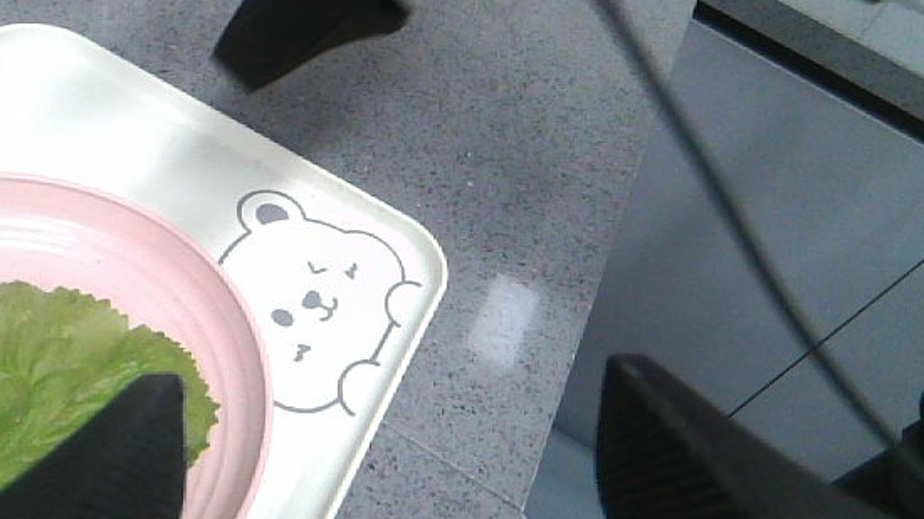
How far should the end effector advance along its axis to be level with the tray at (341, 277)? A rough figure will do.

0.26 metres.

Align with the tray at (341, 277): left or right?

Left.

